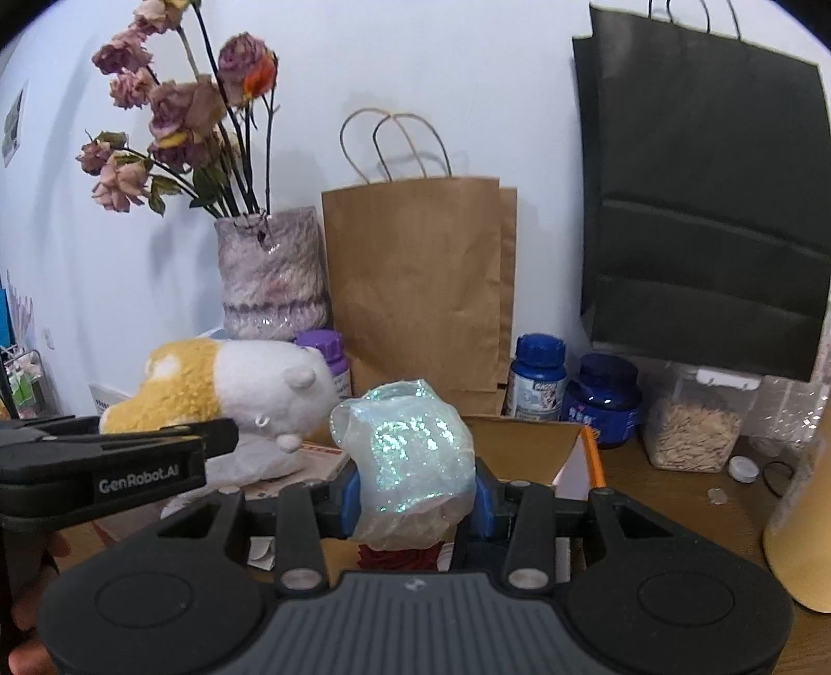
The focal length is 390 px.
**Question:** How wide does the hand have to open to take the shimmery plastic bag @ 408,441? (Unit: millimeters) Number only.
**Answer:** 38

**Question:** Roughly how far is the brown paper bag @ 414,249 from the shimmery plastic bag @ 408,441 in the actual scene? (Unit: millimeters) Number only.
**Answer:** 284

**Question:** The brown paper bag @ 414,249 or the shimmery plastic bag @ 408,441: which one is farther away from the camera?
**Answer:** brown paper bag

